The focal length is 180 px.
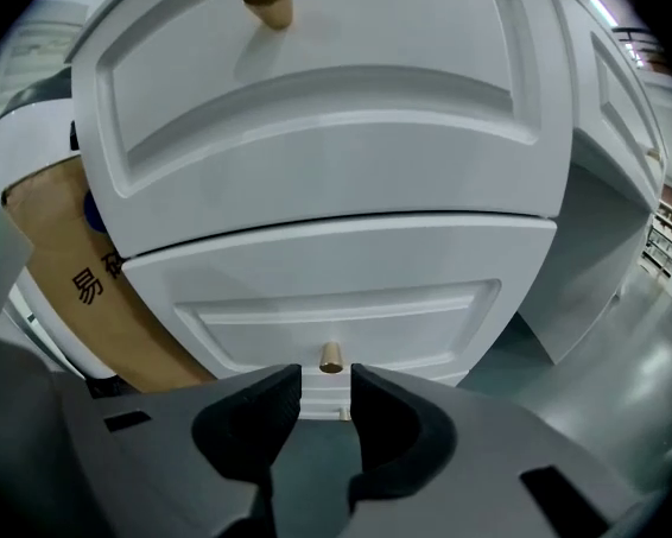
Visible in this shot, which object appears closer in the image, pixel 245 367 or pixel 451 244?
pixel 451 244

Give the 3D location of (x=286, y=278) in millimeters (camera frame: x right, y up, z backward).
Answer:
(-33, -6, -116)

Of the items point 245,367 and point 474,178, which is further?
point 245,367

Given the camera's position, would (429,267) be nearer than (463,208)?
No

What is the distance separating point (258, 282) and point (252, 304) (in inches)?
1.26

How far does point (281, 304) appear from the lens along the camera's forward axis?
136 millimetres

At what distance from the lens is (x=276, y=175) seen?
0.083 m

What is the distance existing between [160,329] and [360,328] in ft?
1.089

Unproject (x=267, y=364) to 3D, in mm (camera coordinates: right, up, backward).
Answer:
(-81, -114, -189)

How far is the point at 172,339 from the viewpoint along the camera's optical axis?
0.783ft

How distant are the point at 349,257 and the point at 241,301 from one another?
95 mm

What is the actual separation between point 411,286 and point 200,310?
186 millimetres

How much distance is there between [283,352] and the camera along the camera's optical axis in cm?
17.2

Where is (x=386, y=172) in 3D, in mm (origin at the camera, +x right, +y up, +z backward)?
(26, 48, -83)

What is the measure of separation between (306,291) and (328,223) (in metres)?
0.050

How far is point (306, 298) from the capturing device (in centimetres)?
13.3

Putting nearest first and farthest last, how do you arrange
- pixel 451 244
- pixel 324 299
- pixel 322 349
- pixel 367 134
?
pixel 367 134 → pixel 451 244 → pixel 324 299 → pixel 322 349

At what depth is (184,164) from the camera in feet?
0.244

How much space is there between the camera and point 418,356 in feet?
0.593

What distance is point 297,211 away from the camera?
0.094m

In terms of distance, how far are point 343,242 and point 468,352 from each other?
0.666ft

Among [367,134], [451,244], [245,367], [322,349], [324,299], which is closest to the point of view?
[367,134]

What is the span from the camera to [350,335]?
154 mm
